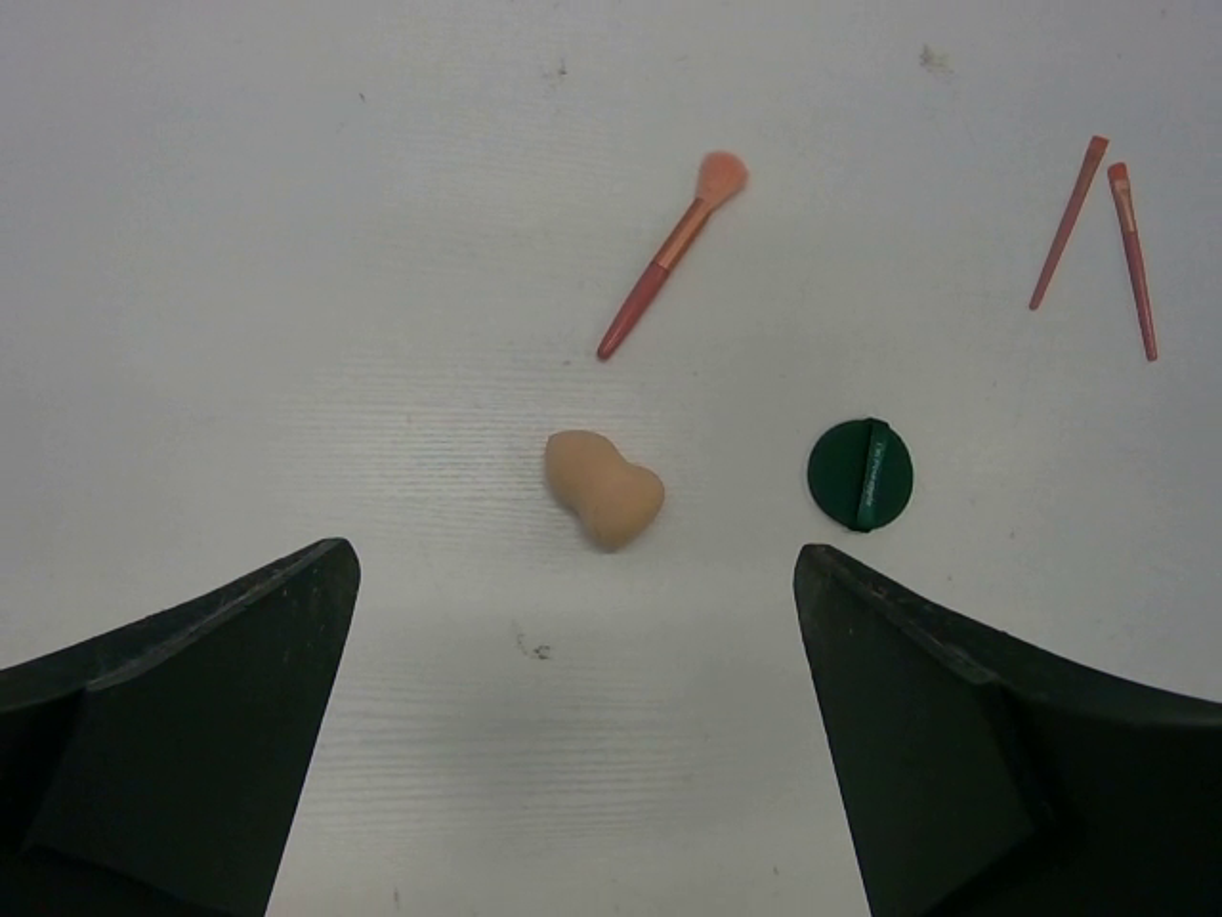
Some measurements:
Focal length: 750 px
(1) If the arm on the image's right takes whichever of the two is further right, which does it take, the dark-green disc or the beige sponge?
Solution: The dark-green disc.
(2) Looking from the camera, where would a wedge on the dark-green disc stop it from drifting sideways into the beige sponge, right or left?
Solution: Left.
